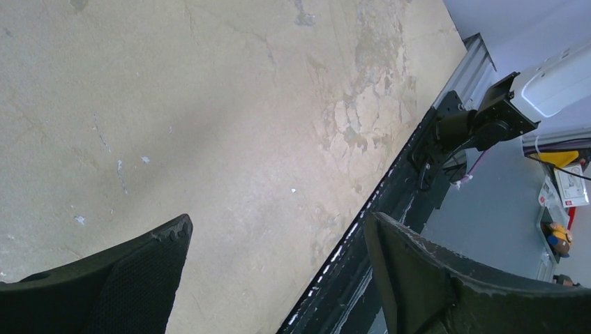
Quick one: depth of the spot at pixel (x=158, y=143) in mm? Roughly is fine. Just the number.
288
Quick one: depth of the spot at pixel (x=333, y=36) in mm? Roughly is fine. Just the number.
426
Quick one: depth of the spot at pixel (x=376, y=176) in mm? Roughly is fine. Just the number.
447
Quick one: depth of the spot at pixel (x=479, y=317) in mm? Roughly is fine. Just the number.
65
